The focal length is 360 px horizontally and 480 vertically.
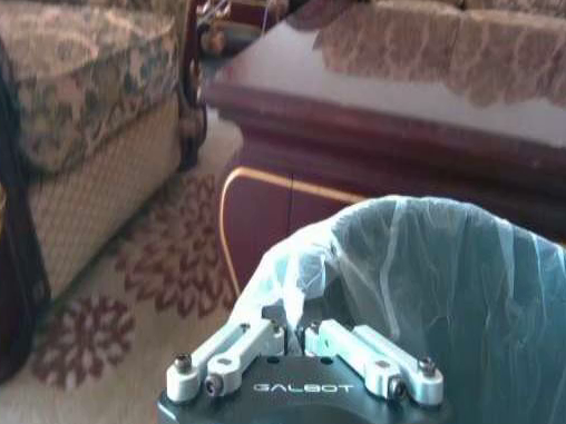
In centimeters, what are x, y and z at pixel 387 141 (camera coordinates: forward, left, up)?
(46.1, -13.1, 6.7)

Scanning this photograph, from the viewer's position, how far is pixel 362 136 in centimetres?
46.8

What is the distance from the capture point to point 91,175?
824mm

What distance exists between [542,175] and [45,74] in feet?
2.586

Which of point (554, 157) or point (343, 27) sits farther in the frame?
point (343, 27)

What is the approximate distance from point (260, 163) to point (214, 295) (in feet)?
1.499

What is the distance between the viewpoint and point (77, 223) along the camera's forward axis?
806 millimetres

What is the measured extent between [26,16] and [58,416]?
0.648 meters

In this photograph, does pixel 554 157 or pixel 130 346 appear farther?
pixel 130 346

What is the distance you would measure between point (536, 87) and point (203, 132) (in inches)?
41.43

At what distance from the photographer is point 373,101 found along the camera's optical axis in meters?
0.484

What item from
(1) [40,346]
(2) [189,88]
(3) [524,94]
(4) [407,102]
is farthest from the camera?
(2) [189,88]

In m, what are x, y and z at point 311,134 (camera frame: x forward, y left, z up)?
(0.492, -0.038, 0.080)

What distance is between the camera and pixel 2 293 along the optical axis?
64.0 cm

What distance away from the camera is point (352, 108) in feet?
1.540

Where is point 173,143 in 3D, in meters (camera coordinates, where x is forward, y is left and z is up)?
(1.180, 0.363, 0.172)

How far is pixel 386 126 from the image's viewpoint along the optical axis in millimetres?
457

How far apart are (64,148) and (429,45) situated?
760mm

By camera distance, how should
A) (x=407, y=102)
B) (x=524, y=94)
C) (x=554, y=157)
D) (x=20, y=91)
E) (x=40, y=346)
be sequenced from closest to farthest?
(x=554, y=157) < (x=407, y=102) < (x=524, y=94) < (x=20, y=91) < (x=40, y=346)

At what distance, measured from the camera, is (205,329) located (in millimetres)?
858

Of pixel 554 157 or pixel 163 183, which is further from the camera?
pixel 163 183

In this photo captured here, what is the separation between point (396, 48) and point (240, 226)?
0.393 meters

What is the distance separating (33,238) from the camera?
0.680 m
